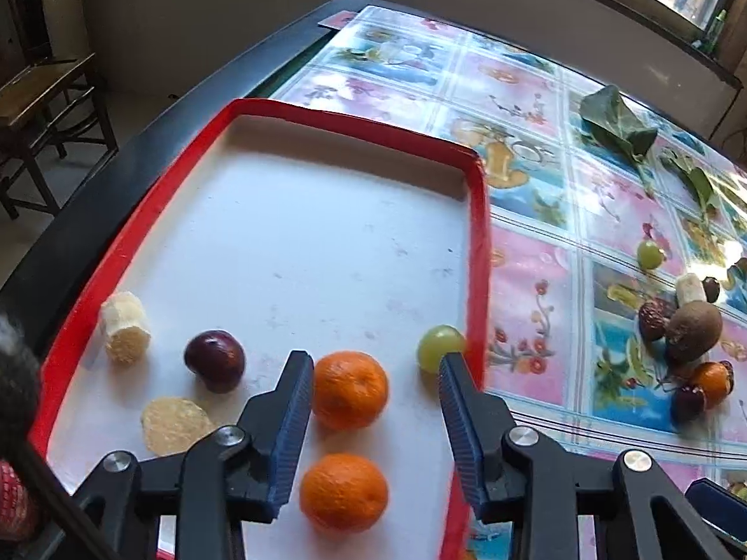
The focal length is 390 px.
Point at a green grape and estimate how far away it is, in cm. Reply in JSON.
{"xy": [442, 340], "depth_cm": 19.0}
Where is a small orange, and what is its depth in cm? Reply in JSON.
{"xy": [343, 494], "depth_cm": 12.6}
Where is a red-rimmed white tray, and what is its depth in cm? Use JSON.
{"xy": [318, 233], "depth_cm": 24.3}
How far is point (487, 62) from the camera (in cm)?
44.6
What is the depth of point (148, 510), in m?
0.061
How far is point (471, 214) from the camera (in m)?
0.264
